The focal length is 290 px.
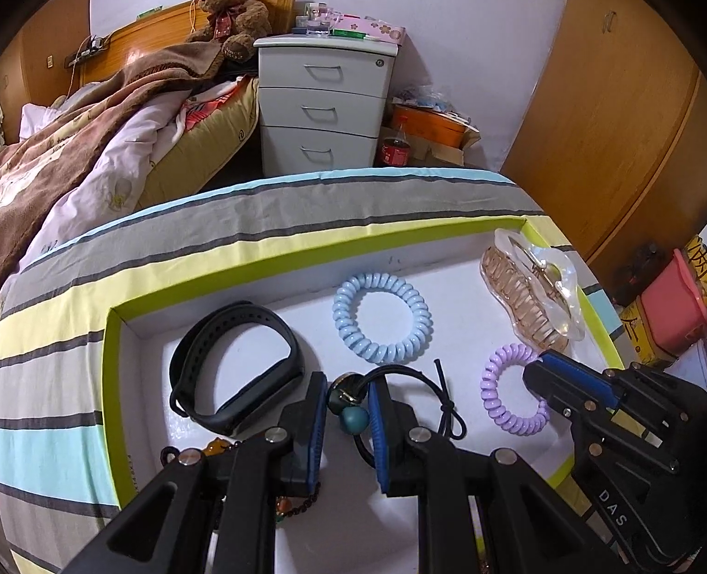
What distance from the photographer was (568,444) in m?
0.120

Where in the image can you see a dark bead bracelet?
(300,503)

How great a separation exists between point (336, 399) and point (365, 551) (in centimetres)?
7.4

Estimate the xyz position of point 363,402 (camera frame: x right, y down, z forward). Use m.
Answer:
(0.005, 0.052, 0.122)

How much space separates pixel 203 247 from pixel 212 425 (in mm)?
120

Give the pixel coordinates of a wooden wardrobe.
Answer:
(628, 126)

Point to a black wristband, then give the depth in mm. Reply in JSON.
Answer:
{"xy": [234, 363], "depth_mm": 127}

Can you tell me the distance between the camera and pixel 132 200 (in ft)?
1.232

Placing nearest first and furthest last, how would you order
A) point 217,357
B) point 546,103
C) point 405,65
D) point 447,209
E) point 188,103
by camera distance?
1. point 217,357
2. point 447,209
3. point 188,103
4. point 546,103
5. point 405,65

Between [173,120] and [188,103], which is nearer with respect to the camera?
[173,120]

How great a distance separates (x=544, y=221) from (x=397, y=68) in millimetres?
1066

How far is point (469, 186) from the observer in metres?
0.264

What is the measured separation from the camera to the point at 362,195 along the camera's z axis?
0.728 ft

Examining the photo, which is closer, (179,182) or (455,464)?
(455,464)

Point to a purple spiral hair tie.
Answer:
(511,388)

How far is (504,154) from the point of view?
1155mm

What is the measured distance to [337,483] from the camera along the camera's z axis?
102mm

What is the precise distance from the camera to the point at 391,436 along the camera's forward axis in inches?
2.89

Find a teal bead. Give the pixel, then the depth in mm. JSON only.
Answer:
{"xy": [355, 418], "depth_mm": 108}

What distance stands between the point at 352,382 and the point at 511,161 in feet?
4.525

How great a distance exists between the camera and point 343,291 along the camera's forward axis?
151mm

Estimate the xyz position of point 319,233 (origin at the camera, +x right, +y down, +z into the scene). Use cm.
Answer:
(-2.3, -3.6, 19.0)

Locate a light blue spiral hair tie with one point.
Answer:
[380,319]
